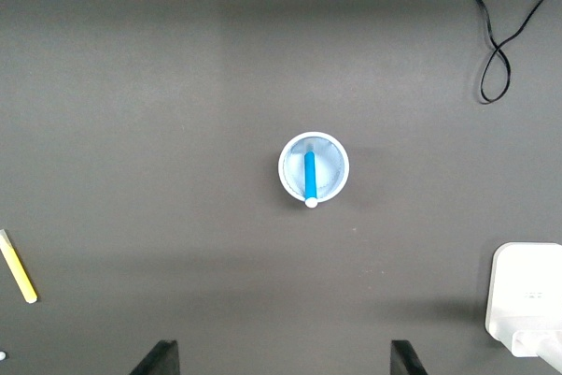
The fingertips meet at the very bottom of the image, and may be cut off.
Q1. In the gripper's own coordinates, how far up or down is the blue marker from its approach axis? [cm]
A1. Estimate: 11.3 centimetres up.

Q2. Would you say the blue marker is left or right of the gripper?
A2. right

Q3. 20 centimetres forward along the gripper axis — would that still leave it short of the blue marker? Yes or no?
A3. yes

